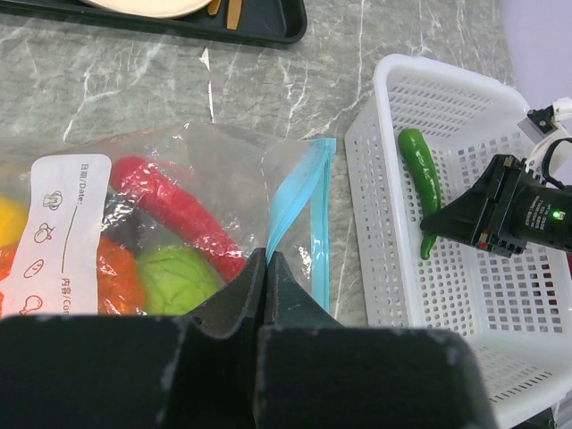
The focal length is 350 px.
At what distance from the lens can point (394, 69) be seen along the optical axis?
32.9 cm

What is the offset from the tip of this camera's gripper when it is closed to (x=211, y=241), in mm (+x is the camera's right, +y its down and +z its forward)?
(-51, 2, 122)

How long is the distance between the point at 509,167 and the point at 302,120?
218 mm

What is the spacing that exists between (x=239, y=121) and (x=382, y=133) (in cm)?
14.3

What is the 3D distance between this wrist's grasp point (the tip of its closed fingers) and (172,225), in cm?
14.2

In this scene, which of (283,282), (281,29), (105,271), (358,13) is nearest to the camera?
(283,282)

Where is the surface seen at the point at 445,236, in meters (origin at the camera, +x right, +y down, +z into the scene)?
(0.186, 0.023, 0.403)

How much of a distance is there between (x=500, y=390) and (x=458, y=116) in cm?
31.7

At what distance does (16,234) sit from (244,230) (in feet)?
0.573

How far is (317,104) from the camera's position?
0.411 meters

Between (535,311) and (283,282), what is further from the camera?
(535,311)

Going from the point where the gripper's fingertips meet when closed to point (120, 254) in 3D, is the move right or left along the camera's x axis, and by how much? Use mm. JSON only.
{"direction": "left", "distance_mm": 108}

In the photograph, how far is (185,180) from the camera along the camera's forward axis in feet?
1.017

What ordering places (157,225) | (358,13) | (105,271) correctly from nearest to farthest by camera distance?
(105,271)
(157,225)
(358,13)

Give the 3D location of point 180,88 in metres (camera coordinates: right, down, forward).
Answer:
(-0.100, -0.123, 0.334)

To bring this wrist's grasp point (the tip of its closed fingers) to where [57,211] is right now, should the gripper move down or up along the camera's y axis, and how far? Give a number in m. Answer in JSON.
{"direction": "up", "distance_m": 0.021}

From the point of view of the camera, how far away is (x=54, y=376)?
30mm

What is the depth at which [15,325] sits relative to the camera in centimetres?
3.3

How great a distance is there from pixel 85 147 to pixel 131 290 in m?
0.127

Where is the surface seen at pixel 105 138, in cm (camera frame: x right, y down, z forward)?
(-15.2, -6.7, 29.4)

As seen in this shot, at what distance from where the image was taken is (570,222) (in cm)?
30.4

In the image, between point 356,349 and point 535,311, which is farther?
point 535,311

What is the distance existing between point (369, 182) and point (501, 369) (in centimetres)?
25.9

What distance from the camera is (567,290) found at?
1.311 ft

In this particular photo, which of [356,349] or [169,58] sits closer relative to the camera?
[356,349]

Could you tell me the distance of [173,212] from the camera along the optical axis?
0.266 metres

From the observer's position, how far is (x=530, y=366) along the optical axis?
15.30 inches
